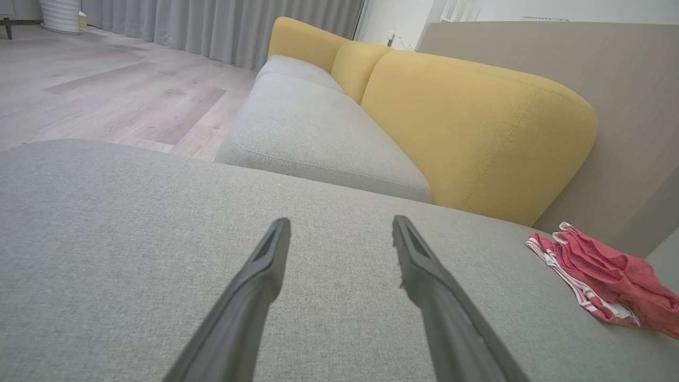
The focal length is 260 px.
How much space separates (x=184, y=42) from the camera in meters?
2.993

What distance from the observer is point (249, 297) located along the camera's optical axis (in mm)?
70

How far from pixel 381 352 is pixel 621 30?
1.000 metres

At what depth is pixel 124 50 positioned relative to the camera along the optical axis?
2240 millimetres

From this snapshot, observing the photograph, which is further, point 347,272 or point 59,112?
point 59,112

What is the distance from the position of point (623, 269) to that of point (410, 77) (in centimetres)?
92.8

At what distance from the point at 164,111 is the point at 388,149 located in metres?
1.305

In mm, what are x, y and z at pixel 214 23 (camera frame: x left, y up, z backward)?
(1460, 2090, -2943)

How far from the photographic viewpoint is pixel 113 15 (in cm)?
270.8

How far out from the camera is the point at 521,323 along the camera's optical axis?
280 mm

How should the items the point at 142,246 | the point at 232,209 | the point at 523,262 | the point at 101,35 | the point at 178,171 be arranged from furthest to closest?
the point at 101,35, the point at 523,262, the point at 178,171, the point at 232,209, the point at 142,246

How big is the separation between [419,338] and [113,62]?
267.1 cm

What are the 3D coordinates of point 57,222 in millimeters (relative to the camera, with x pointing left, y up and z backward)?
(249, -17, -216)

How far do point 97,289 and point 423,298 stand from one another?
8.89 inches

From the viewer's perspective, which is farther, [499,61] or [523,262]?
[499,61]

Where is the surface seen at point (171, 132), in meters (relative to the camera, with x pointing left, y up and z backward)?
(0.801, 0.336, -1.216)

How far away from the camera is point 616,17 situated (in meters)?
0.855

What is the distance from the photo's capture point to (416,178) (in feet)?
2.330

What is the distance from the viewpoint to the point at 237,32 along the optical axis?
9.994 feet

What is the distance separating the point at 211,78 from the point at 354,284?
2656 millimetres

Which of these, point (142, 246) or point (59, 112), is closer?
point (142, 246)

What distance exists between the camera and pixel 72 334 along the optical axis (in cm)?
15.2

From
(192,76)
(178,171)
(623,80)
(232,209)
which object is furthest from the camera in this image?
(192,76)
